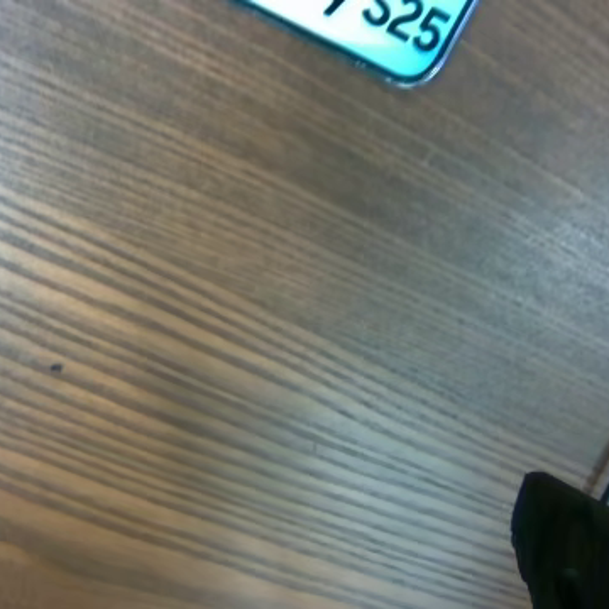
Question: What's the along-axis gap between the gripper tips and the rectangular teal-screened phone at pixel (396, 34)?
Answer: About 6.5 centimetres along the axis.

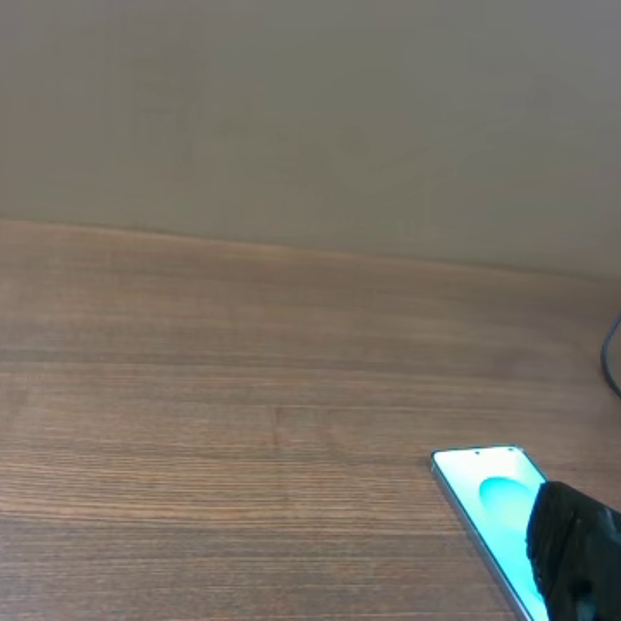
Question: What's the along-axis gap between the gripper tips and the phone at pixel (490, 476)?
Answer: About 19.9 centimetres along the axis.

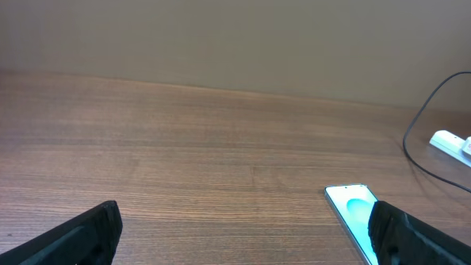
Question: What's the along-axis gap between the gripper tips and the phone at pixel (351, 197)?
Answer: About 19.9 centimetres along the axis.

